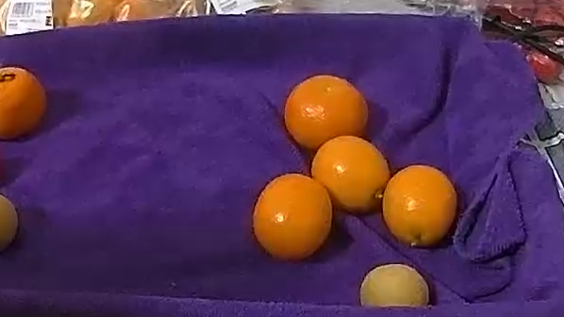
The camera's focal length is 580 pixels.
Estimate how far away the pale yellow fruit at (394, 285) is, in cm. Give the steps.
True size ≈ 2.5 cm
Opposite edges: (360, 285), (427, 285)
Apparent size = 427 − 360 = 67 px
Depth = focal length × true size / apparent size = 580 × 2.5 / 67 = 21.6 cm
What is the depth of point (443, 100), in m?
0.293
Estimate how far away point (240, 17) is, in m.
0.322
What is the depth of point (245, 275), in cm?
24.0
